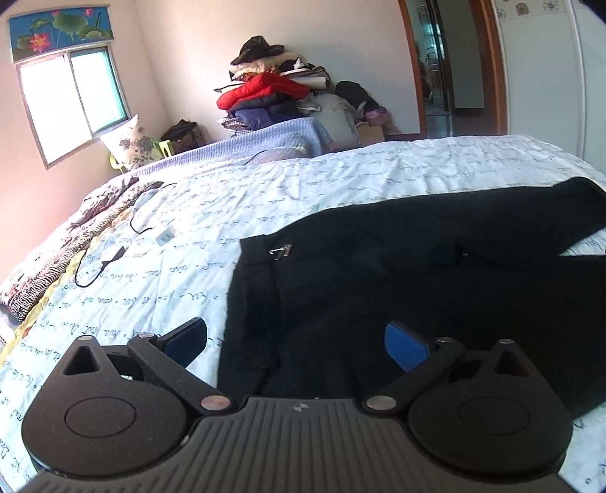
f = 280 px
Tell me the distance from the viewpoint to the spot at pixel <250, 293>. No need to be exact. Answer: 35 centimeters
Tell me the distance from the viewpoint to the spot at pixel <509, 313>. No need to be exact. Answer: 22 centimeters
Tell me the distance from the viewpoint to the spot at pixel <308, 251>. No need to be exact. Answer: 39 centimeters
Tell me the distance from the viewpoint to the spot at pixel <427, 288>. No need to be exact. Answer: 28 centimeters
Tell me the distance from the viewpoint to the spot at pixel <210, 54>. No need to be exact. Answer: 221 centimeters
